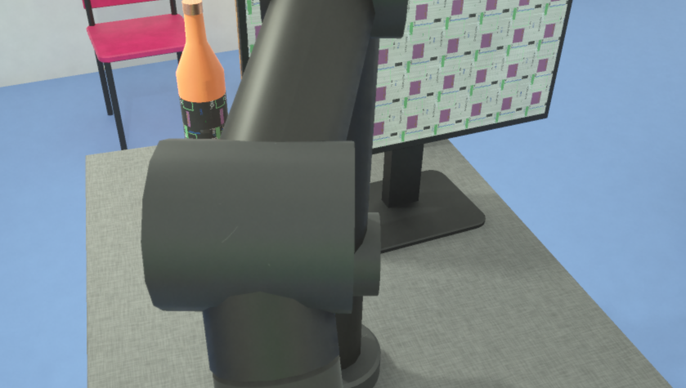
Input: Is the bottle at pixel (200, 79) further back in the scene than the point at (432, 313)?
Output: Yes.
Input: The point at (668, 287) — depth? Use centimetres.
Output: 231 cm.
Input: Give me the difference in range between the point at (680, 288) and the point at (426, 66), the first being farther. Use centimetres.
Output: 138 cm.
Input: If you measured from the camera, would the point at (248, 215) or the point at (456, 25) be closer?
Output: The point at (248, 215).
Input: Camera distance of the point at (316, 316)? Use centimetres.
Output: 32 cm.
